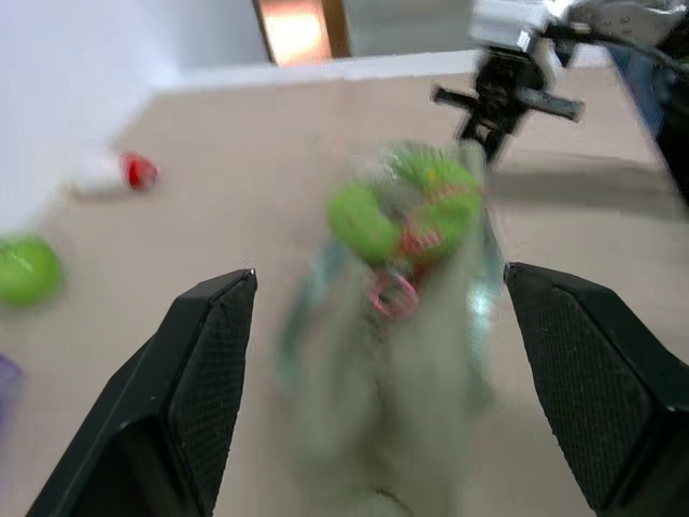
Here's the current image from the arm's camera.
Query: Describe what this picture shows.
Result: A blurry view between two black gripper fingers shows a bright green item with red and pink parts on a pale greenish cloth-like object, with a few other things and a black device around it.
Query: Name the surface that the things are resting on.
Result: A plain beige tabletop
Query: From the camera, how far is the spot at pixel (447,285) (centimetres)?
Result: 19.4 centimetres.
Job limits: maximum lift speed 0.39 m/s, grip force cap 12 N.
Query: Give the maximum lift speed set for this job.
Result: The maximum lift speed is 0.39 m/s.
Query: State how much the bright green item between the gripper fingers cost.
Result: I can't tell its price from the photo.
